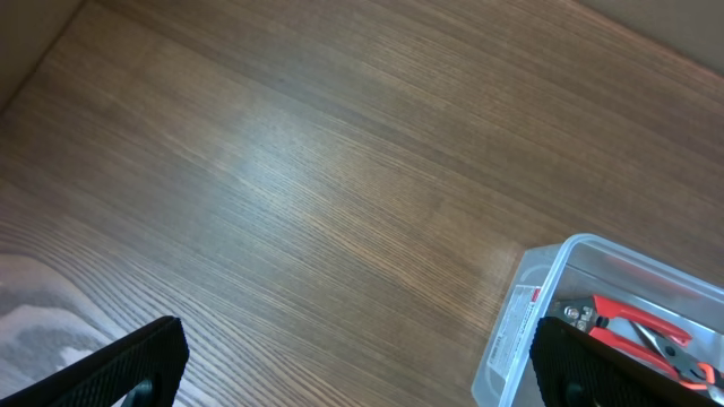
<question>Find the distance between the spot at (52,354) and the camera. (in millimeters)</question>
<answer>The spot at (52,354) sits about 371 millimetres away.</answer>
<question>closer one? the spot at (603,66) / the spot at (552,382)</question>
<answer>I'd say the spot at (552,382).</answer>
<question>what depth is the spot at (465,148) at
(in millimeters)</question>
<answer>About 400 millimetres.</answer>
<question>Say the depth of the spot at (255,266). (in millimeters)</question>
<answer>Somewhere near 383 millimetres.</answer>
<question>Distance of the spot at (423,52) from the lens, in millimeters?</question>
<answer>The camera is 416 millimetres from the spot at (423,52).</answer>
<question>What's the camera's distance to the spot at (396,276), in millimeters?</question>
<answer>Somewhere near 381 millimetres.</answer>
